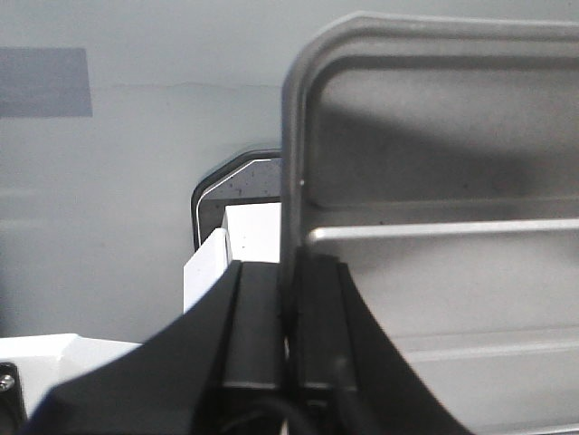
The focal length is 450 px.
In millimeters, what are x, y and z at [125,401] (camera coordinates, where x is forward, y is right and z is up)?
(65, -22, -29)

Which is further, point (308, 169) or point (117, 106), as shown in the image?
point (117, 106)

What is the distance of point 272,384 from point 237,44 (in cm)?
94.5

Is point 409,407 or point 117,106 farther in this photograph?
point 117,106

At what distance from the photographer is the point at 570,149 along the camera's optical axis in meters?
0.16

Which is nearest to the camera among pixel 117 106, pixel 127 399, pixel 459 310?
pixel 127 399

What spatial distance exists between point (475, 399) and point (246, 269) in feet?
0.45

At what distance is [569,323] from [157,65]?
899mm

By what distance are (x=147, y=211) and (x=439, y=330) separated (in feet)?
3.04

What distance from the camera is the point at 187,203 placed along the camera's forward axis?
1.04 metres

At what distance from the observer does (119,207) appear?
3.254 ft

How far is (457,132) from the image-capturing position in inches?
5.53

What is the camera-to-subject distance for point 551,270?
0.519 feet

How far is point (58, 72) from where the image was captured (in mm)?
950

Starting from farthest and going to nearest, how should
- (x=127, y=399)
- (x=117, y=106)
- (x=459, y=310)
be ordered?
1. (x=117, y=106)
2. (x=459, y=310)
3. (x=127, y=399)

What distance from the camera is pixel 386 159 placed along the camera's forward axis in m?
0.14

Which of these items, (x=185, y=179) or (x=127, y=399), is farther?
(x=185, y=179)

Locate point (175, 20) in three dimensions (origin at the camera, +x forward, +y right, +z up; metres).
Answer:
(0.937, -0.215, 0.368)

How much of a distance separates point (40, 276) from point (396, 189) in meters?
1.10

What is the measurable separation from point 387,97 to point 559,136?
0.225 feet

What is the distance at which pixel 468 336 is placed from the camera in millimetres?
162

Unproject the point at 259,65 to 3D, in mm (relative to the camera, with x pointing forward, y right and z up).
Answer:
(979, -43, 287)

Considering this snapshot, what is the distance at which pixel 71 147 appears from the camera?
3.134 feet
